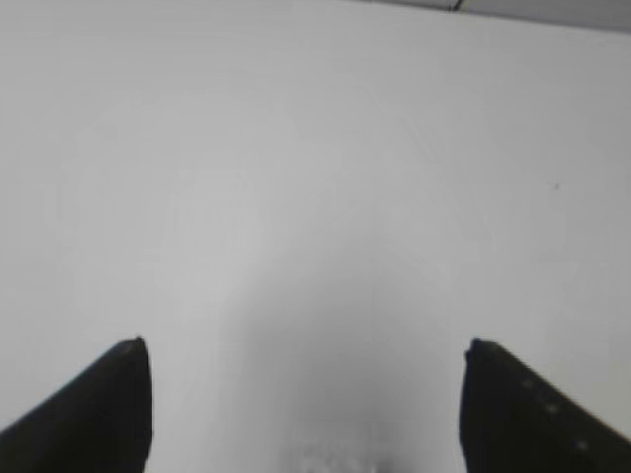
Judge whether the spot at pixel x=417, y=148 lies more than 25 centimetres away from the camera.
yes
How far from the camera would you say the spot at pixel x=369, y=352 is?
It's 39.8 centimetres away.
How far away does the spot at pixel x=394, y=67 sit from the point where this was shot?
42.4 centimetres, roughly.
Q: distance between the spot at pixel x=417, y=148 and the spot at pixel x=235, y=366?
About 19.1 centimetres.
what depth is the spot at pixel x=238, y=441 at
About 38.7 centimetres.
